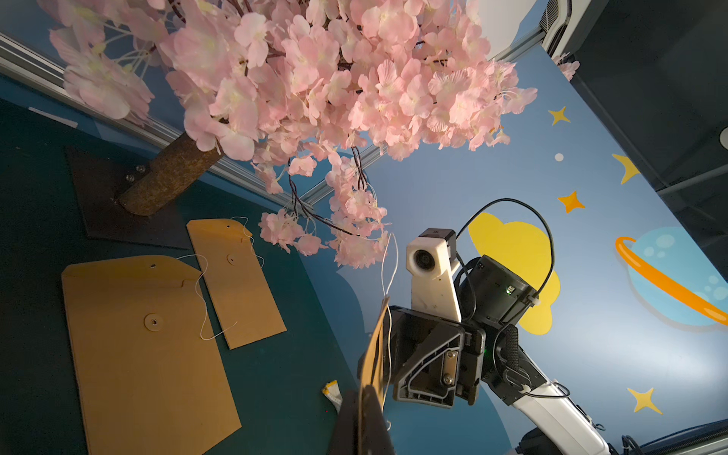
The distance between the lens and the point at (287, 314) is 0.615 meters.
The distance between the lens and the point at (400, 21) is 0.266 meters.
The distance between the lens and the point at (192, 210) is 0.494 meters.
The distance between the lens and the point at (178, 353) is 0.347 meters.
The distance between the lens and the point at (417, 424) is 0.762 meters.
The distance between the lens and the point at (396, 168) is 0.830 meters.
